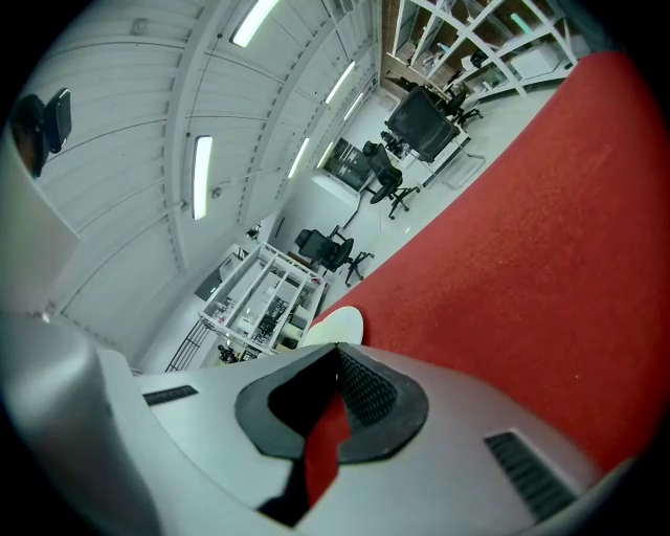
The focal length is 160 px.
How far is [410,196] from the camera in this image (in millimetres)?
2138

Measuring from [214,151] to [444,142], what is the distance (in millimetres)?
2798

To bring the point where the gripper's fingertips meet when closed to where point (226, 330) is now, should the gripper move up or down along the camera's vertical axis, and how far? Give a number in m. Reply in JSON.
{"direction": "down", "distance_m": 0.822}

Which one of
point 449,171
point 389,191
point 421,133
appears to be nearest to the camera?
point 421,133

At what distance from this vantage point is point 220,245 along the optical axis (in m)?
3.002

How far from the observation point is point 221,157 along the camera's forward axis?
1782 millimetres

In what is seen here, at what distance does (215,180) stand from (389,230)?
2.872 metres

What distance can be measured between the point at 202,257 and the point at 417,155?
13.124 ft

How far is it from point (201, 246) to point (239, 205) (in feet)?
4.004

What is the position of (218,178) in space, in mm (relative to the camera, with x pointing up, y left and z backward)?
(1479, 1959, -2006)

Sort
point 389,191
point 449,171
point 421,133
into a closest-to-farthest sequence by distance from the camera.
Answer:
1. point 421,133
2. point 449,171
3. point 389,191

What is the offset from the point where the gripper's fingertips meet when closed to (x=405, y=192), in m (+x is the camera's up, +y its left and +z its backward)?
(1.176, -0.982, -1.966)

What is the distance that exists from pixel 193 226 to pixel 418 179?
11.534 feet

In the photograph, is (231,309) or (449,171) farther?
(231,309)

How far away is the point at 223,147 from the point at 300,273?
109.10 inches

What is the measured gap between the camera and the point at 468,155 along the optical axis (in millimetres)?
1223

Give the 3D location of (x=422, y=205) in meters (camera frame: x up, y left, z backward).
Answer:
(0.770, -1.015, -1.716)

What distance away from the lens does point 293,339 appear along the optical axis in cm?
254.1

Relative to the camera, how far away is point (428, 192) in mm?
1731

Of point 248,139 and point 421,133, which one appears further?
point 248,139

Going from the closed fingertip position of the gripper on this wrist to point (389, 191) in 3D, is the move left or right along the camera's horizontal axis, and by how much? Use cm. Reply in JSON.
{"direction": "right", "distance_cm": 73.7}

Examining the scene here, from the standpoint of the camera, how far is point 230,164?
2081 millimetres

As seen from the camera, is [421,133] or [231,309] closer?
[421,133]

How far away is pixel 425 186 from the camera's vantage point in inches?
73.28

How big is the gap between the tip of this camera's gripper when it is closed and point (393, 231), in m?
2.196

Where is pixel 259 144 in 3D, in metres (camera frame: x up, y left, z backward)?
(2.317, 1.481, -2.323)

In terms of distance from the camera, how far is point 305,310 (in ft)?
9.388
